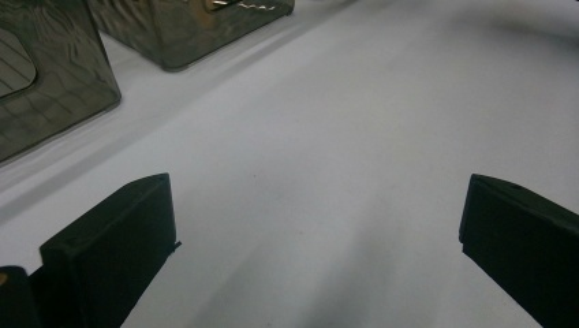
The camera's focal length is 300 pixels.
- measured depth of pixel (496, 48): 0.295 m
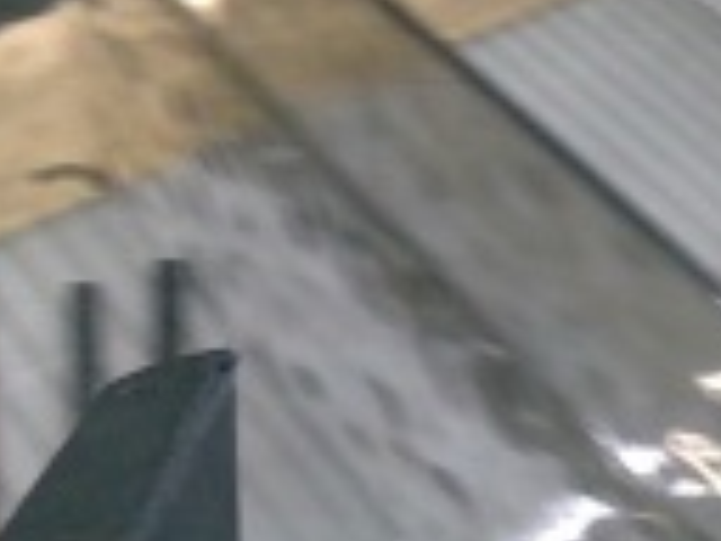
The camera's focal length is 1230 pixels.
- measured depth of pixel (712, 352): 0.198 m
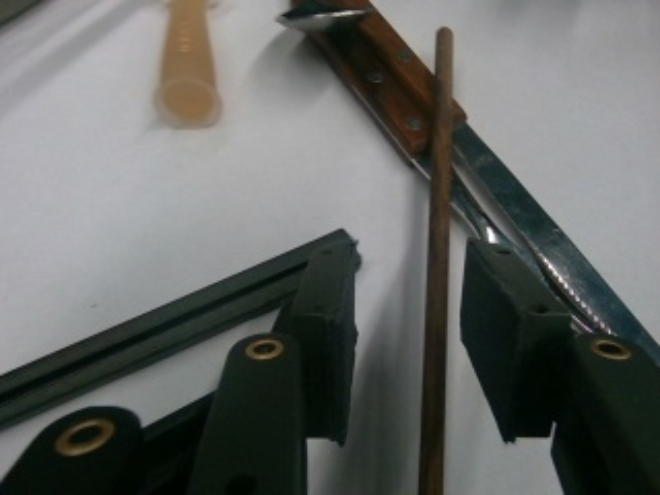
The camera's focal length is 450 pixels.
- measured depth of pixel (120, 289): 0.128 m
